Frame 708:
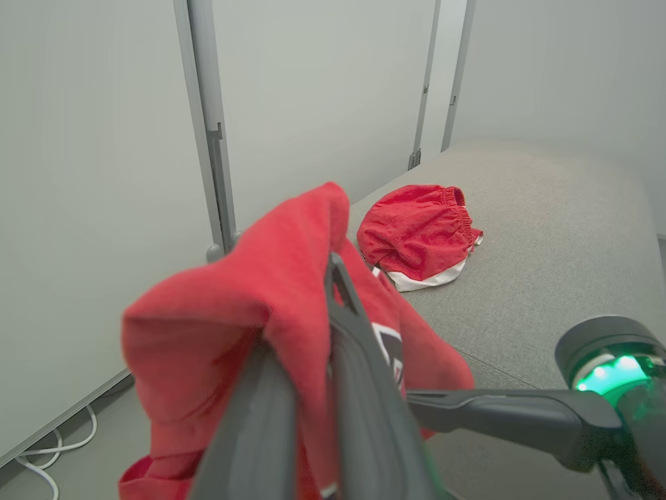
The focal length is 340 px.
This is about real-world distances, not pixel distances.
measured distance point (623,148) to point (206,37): 131.5 centimeters.
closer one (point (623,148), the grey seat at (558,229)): The grey seat at (558,229).
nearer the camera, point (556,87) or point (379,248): Point (379,248).
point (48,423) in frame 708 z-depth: 56.4 centimeters.
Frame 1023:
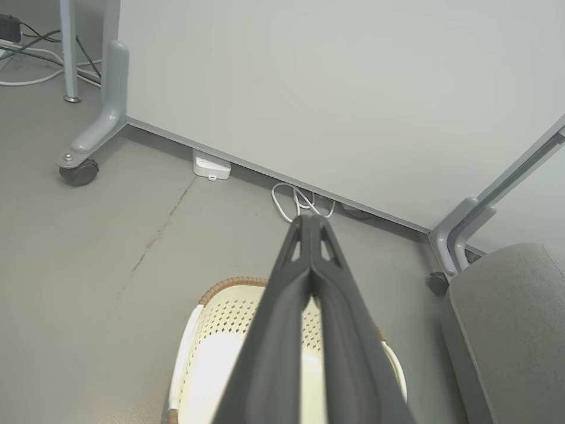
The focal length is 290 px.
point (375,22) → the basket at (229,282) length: 53.2 centimeters.
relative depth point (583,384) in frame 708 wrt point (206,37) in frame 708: -44.1 centimeters.
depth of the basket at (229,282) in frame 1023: 41.9 centimeters.
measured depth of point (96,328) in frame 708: 58.7 centimeters.
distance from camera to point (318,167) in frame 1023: 75.0 centimeters.
